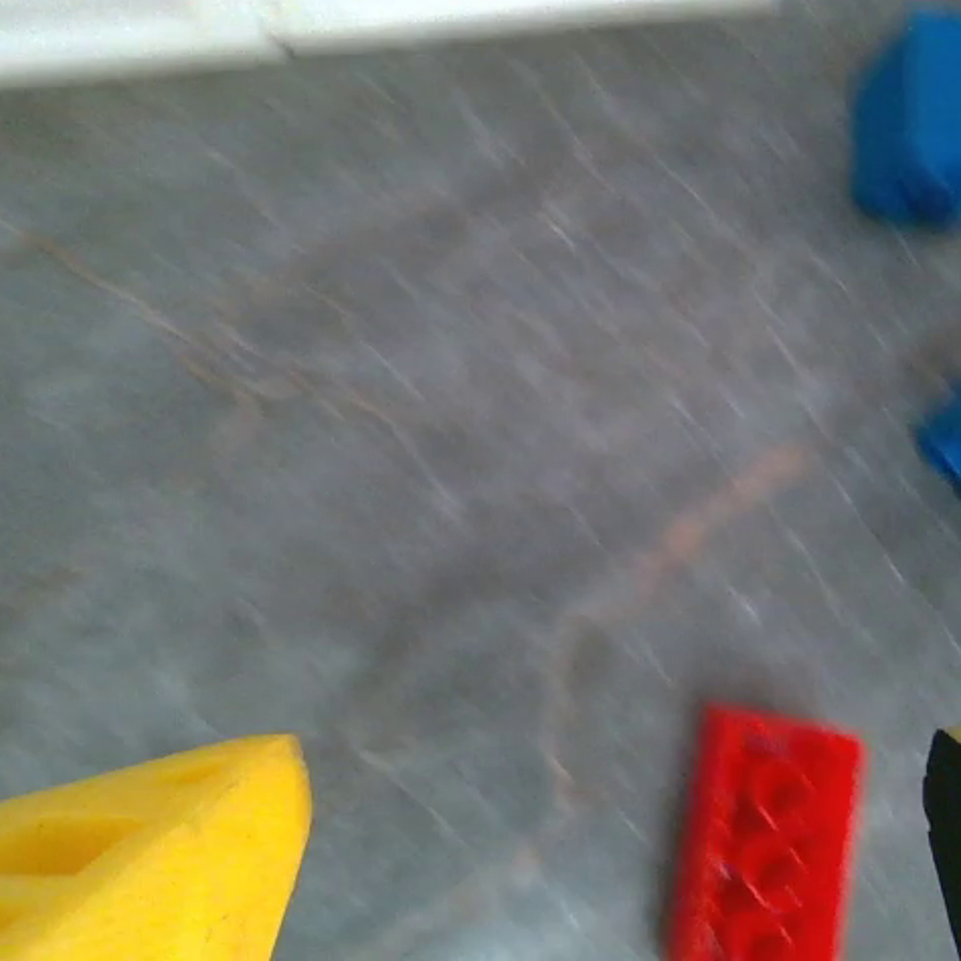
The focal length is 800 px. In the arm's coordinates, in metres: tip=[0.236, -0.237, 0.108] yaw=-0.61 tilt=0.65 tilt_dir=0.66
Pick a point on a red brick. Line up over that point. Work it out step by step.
Red brick: pixel (769, 836)
Where the gripper would land: (523, 693)
Error right in the image ≈ 0.051 m
Error up in the image ≈ -0.030 m
Image right, in the arm's axes = (cos(yaw), sin(yaw)) = (cos(-0.61), sin(-0.61)) = (0.820, -0.573)
Image up, in the arm's axes = (-sin(yaw), cos(yaw)) = (0.573, 0.820)
Move = error right × image right + error up × image up = 0.051 × (0.820, -0.573) + (-0.030) × (0.573, 0.820) = (0.025, -0.054) m
Goal = tip + move = (0.236, -0.237) + (0.025, -0.054) = (0.261, -0.291) m
Distance to move = √(0.025² + (-0.054)²) = 0.060 m
Already lined up (within 0.02 m)? 0.060 ≥ 0.02, so no
